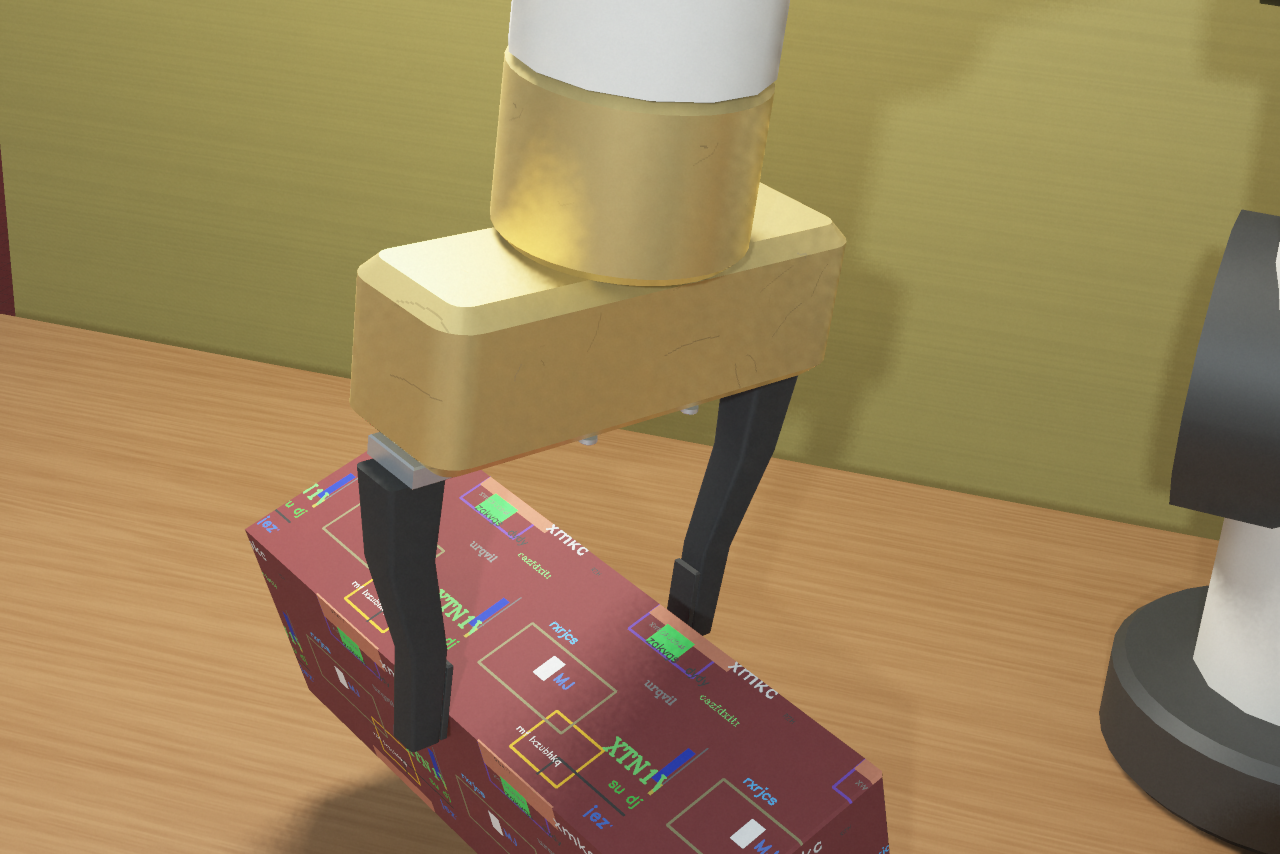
From this vantage point, how far off is pixel (772, 59)? No need to be exact.
=> Roughly 43 cm
What's the z-distance of pixel (92, 643) from the camera? No need to be exact.
=> Roughly 69 cm
What's the length of the vector from pixel (92, 643) to pixel (269, 540)? No need to be exact.
=> Roughly 17 cm
Say the depth of pixel (242, 163). No need to be exact.
=> Roughly 108 cm
How far are pixel (698, 593) and pixel (242, 163) from each other? No need to be exact.
=> Roughly 62 cm
